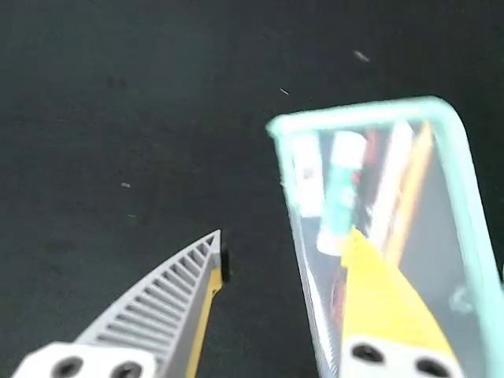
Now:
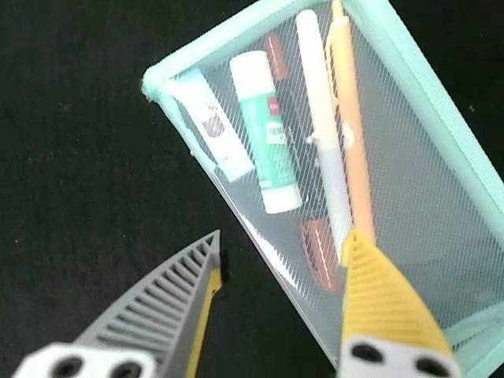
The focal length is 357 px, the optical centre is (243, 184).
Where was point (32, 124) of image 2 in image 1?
[165, 131]
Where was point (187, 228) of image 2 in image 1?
[262, 238]
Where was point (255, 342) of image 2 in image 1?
[295, 343]
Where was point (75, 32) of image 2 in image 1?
[214, 72]
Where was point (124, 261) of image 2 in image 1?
hidden
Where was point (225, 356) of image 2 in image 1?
[268, 349]
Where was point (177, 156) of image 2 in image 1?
[268, 181]
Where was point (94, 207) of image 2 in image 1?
[196, 205]
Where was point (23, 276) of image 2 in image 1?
[125, 246]
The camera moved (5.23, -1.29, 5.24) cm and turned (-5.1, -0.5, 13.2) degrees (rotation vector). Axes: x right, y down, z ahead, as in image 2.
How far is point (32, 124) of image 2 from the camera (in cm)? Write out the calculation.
In image 1: (165, 131)
Lens distortion: small
With the camera's turn undone = (165, 131) rotated by (5.1, 0.5, -13.2) degrees = (153, 118)
Parallax in x = 153 - 32 = 121 px
Pixels from centre = 153 - 243 = -90 px
Depth = (focal length × move right - pixels from centre × move ahead) / parallax = (357 × 5.23 - (-90) × 5.24) / 121 = (1867.11 - (-471.6)) / 121 = 2338.71 / 121 = 19.3 cm
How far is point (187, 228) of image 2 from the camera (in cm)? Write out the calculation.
In image 1: (262, 238)
Lens distortion: small
With the camera's turn undone = (262, 238) rotated by (5.1, 0.5, -13.2) degrees = (273, 200)
Parallax in x = 273 - 187 = 86 px
Pixels from centre = 273 - 243 = 30 px
Depth = (focal length × move right - pixels from centre × move ahead) / parallax = (357 × 5.23 - 30 × 5.24) / 86 = (1867.11 - 157.2) / 86 = 1709.91 / 86 = 19.9 cm
